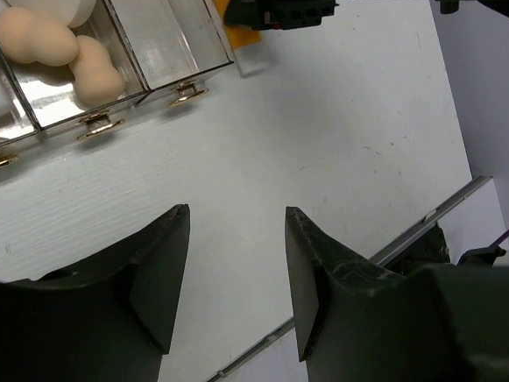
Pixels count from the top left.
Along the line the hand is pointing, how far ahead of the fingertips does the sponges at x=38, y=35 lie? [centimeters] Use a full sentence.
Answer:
The axial distance from the jaws to the sponges at x=38, y=35 is 14.6 centimeters.
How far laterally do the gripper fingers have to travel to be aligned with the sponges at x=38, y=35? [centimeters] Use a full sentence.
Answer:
To line the gripper up with the sponges at x=38, y=35, it needs to move 14.4 centimeters to the left.
